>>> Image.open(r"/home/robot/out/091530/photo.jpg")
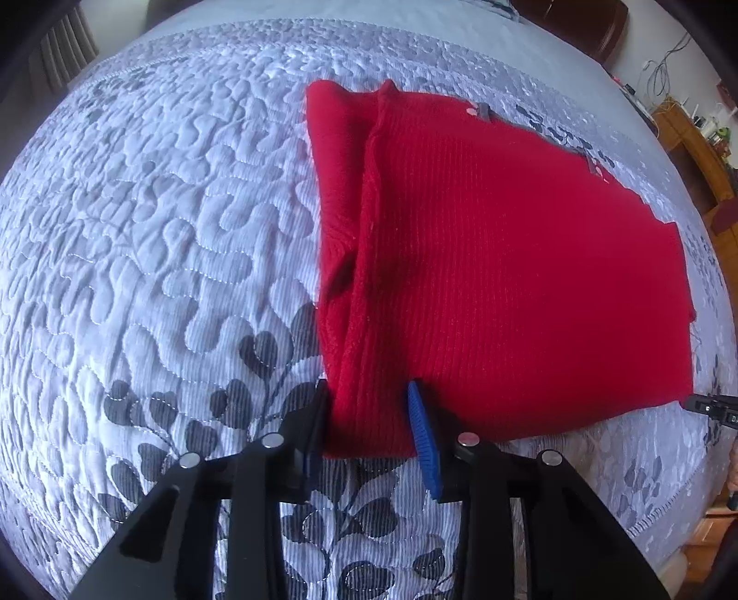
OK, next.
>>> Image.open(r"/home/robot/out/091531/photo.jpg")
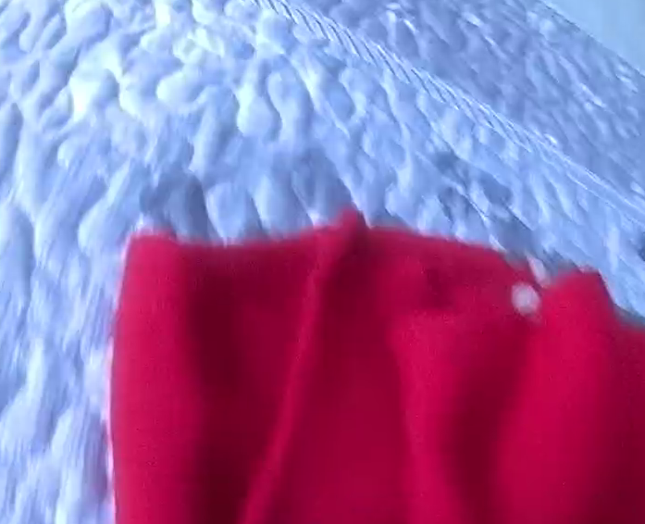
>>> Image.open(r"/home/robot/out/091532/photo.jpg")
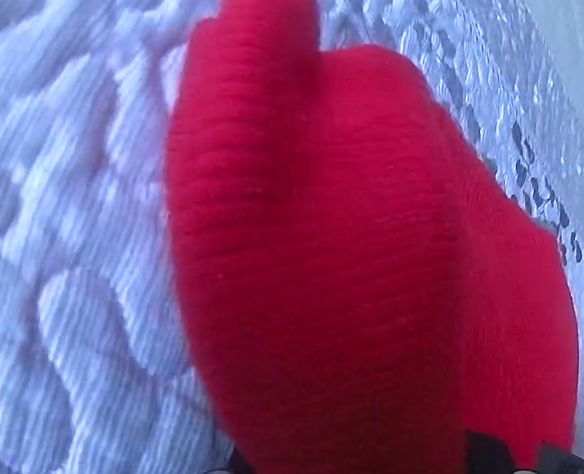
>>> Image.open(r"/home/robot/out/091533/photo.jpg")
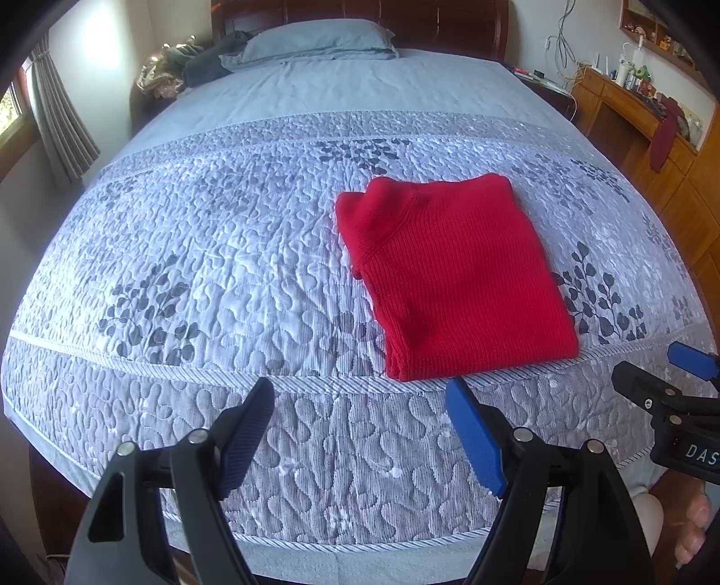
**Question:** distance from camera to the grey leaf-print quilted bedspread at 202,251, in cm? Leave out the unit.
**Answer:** 33.8

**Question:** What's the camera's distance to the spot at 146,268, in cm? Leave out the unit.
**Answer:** 32.0

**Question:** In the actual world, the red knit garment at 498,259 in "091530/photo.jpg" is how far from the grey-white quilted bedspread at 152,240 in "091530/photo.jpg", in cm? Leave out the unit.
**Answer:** 19.3

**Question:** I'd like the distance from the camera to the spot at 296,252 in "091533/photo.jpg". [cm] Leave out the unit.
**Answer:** 33.3

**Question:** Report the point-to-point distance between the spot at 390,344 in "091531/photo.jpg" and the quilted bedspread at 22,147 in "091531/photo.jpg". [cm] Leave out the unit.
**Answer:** 14.6

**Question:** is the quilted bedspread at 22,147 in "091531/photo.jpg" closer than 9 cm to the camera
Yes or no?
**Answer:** no

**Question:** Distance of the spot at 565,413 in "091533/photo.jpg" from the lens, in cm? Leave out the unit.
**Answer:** 20.8

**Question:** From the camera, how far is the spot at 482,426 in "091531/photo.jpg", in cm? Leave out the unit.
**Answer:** 16.3

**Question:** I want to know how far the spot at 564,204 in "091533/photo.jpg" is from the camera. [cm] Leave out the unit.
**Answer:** 36.1

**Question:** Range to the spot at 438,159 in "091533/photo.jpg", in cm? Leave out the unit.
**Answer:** 44.4

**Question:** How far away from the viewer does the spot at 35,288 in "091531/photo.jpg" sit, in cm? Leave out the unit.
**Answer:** 15.9

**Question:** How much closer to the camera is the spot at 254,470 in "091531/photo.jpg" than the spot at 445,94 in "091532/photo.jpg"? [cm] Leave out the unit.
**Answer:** 7.4

